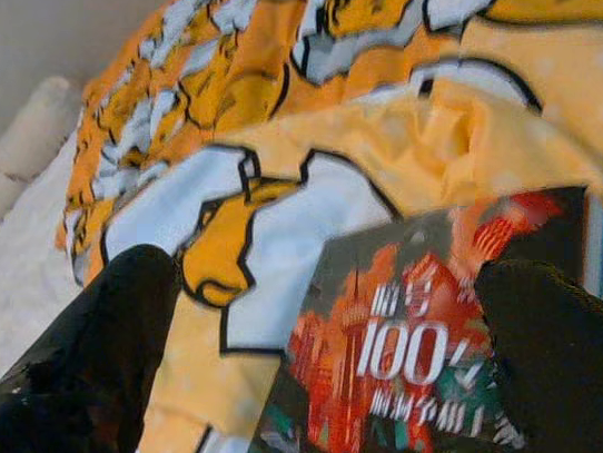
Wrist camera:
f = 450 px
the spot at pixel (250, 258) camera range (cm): 28.0
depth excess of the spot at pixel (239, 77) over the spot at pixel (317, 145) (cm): 15.1
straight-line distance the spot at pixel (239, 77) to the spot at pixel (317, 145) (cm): 19.1
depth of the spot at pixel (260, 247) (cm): 28.0
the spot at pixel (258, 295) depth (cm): 26.2
